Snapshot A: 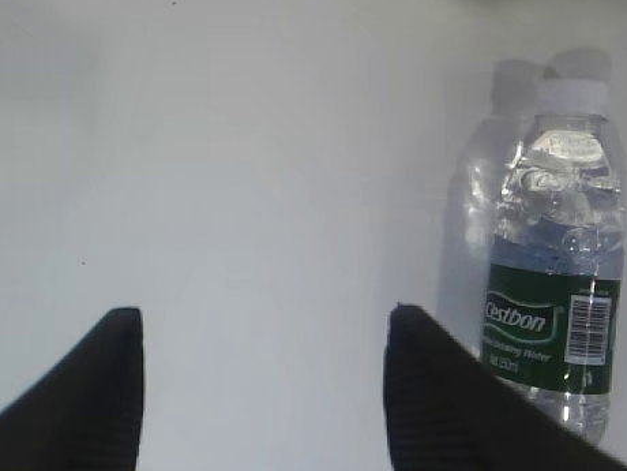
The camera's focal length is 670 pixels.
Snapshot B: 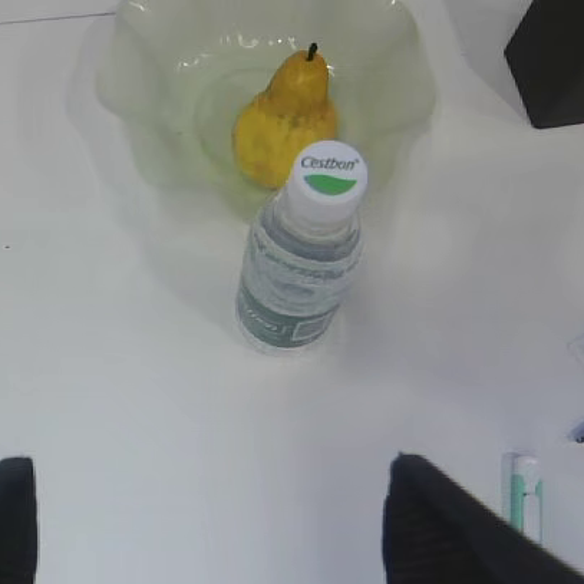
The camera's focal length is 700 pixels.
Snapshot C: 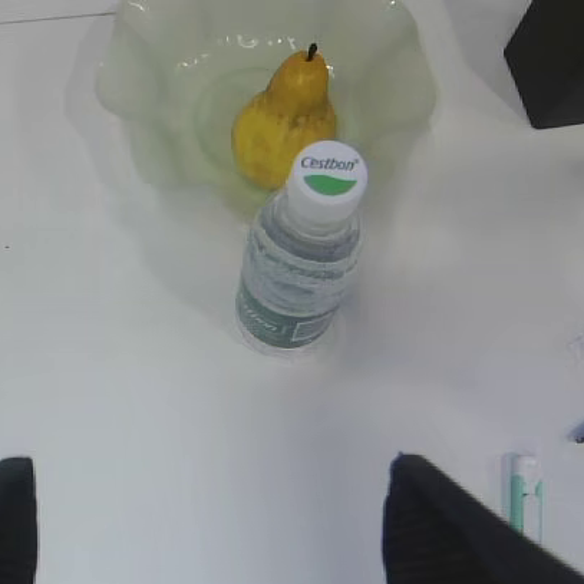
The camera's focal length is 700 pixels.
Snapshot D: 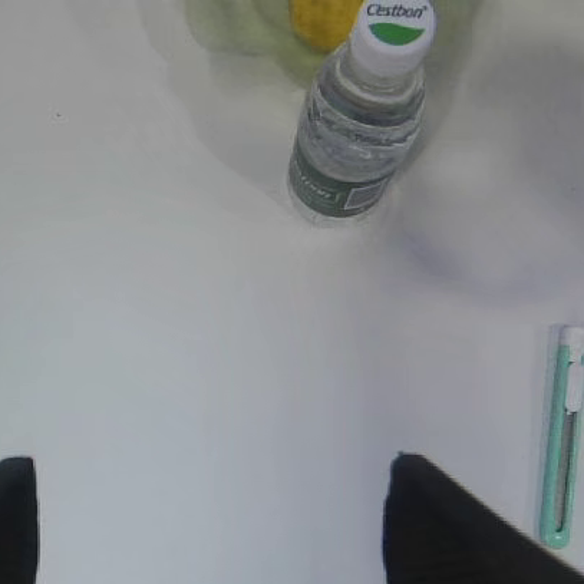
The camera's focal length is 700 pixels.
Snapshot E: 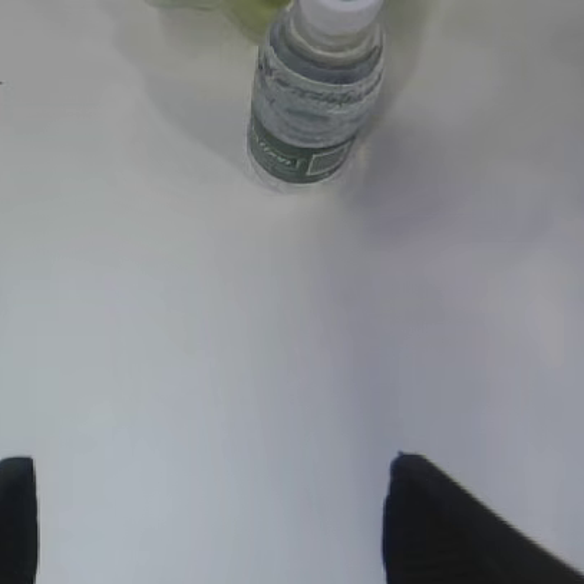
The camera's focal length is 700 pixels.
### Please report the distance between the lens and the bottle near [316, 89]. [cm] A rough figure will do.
Estimated at 31 centimetres.

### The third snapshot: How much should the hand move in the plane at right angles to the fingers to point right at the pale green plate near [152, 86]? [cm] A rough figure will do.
About 4 centimetres to the left and 5 centimetres up.

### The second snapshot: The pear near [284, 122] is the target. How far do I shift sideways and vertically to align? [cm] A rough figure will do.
You'd go 5 centimetres to the right and 3 centimetres up.

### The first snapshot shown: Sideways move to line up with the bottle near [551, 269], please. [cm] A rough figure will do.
Estimate: 14 centimetres to the right.

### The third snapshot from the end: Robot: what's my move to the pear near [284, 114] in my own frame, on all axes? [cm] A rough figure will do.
Move 5 centimetres to the right, 4 centimetres up and 35 centimetres forward.

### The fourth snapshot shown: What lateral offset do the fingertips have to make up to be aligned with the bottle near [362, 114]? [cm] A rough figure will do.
Approximately 7 centimetres to the right.

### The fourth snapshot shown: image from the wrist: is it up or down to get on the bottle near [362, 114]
Camera frame says up.

